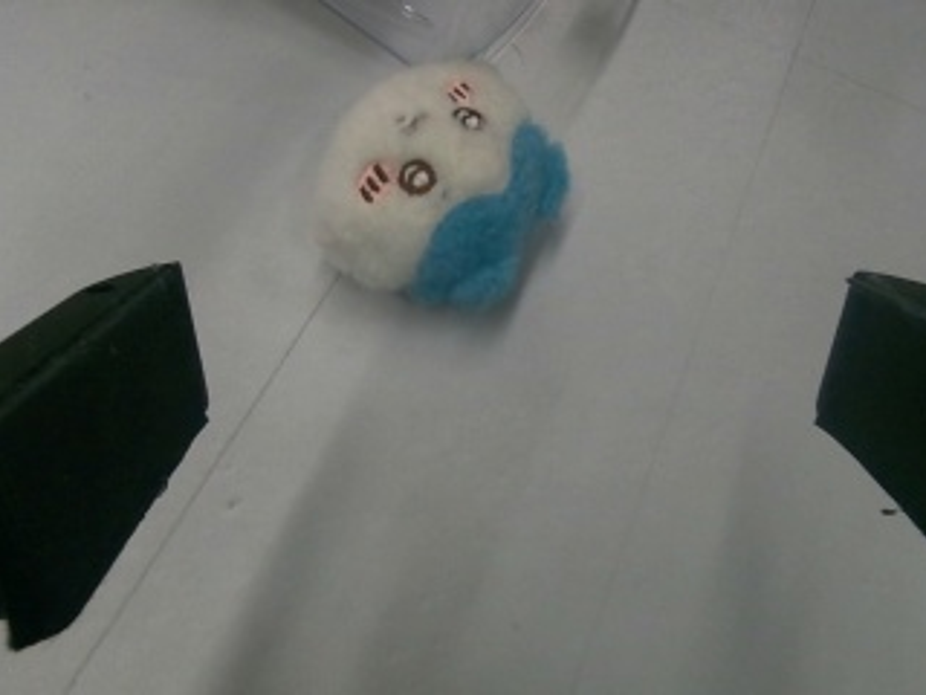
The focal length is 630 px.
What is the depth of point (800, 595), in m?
0.144
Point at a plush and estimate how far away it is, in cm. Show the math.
Position in the image: (444, 180)
Endpoints: (338, 126), (530, 234)
Span in the image = sqrt((530 - 338)**2 + (234 - 126)**2) = 220 px
Physical span ~ 5.1 cm
Depth = focal length * physical span / span in the image = 630 * 5.1 / 220 = 14.6 cm
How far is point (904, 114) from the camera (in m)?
0.207
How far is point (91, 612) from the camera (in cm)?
12.8
